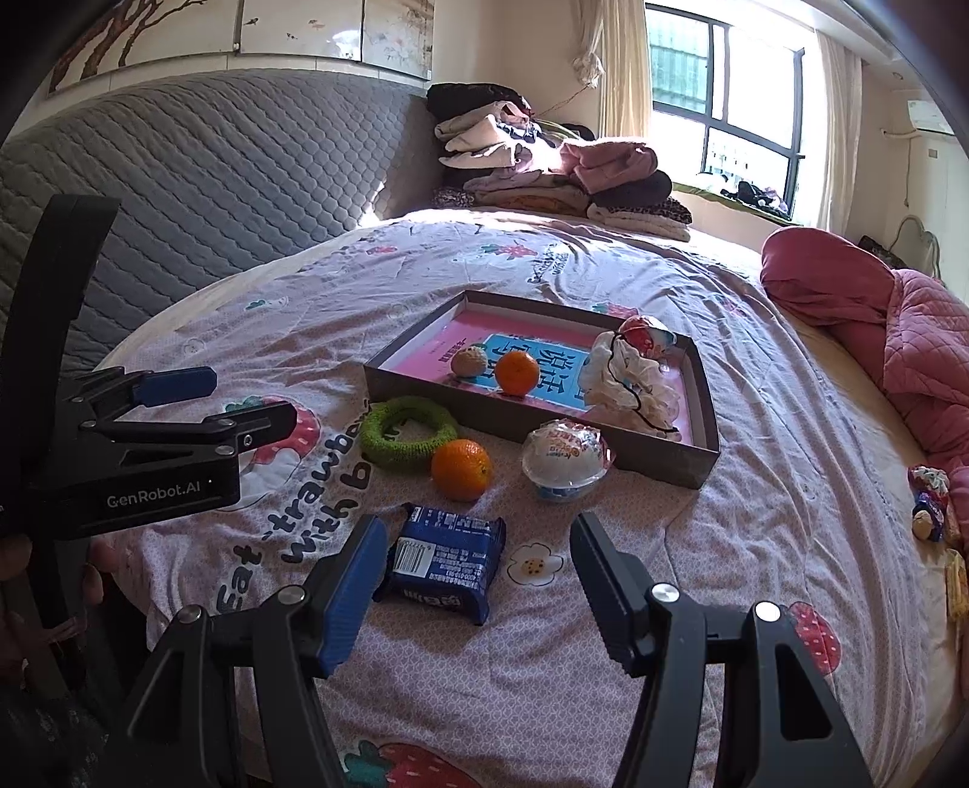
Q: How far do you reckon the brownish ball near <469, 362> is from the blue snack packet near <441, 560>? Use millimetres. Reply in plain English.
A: The Euclidean distance from the brownish ball near <469, 362> to the blue snack packet near <441, 560> measures 196 millimeters.
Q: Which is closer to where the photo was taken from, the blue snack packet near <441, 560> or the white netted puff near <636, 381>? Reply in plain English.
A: Measured from the camera, the closer of the blue snack packet near <441, 560> and the white netted puff near <636, 381> is the blue snack packet.
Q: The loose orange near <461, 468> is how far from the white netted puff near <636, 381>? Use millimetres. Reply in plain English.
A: As the crow flies, the white netted puff near <636, 381> to the loose orange near <461, 468> is 166 millimeters.
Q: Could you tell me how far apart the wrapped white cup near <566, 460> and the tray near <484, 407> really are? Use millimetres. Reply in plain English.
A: A straight line from the wrapped white cup near <566, 460> to the tray near <484, 407> would be 96 millimeters long.
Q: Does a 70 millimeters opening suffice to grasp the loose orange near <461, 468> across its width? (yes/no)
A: Yes.
